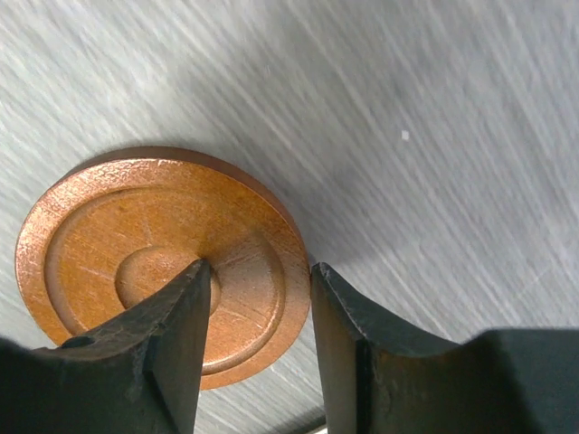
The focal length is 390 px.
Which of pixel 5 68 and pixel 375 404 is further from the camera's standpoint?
pixel 5 68

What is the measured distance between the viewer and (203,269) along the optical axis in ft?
0.418

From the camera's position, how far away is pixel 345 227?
14.7 centimetres

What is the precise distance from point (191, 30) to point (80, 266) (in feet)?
0.297

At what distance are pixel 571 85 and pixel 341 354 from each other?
11.4cm

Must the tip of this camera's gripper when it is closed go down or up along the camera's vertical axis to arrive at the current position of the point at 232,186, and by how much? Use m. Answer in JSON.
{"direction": "up", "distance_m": 0.030}

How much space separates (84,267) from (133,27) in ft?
0.276

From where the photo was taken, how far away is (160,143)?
12.7 cm

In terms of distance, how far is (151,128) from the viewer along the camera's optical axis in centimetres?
12.4

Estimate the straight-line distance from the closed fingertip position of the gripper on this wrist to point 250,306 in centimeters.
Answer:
1.6

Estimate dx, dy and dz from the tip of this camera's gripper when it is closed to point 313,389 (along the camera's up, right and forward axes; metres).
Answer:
(-0.064, 0.023, 0.042)

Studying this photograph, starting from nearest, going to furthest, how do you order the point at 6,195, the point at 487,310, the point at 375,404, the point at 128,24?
the point at 375,404, the point at 128,24, the point at 6,195, the point at 487,310

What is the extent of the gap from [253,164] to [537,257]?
0.118m

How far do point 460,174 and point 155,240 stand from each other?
0.109 meters

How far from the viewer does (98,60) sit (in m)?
0.114

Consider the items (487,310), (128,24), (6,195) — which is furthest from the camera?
(487,310)

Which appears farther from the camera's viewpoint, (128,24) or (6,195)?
(6,195)

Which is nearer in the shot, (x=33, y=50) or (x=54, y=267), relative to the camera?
(x=33, y=50)

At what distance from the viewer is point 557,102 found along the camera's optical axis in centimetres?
12.9

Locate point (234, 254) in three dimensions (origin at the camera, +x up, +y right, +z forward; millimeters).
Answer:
(-13, -20, 140)

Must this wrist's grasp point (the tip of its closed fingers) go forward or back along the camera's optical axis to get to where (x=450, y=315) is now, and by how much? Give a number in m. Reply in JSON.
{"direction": "forward", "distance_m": 0.023}

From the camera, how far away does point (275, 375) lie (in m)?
0.184

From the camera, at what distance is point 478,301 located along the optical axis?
0.553 feet

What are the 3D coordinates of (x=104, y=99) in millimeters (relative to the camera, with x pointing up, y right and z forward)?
(37, -58, 119)

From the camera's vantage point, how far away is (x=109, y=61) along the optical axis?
0.374 feet

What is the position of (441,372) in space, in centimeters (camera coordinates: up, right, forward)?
(-1.7, 1.6, 4.2)
